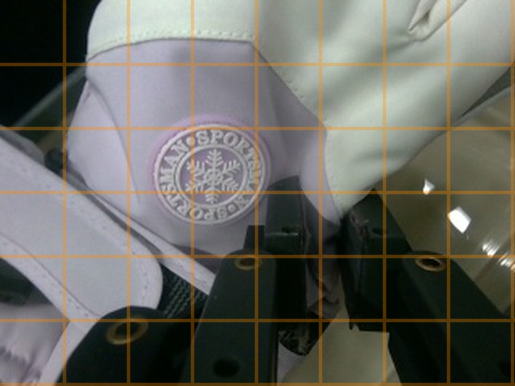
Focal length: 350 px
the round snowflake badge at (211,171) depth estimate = 3.4 inches.
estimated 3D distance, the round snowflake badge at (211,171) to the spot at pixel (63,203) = 1.9 inches.
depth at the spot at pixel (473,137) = 7.2 inches.
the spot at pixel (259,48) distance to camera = 3.1 inches.
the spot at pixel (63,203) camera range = 4.1 inches.
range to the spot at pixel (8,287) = 4.5 inches.
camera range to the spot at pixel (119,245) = 4.0 inches.
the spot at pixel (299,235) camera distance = 2.9 inches.
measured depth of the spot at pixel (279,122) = 3.4 inches.
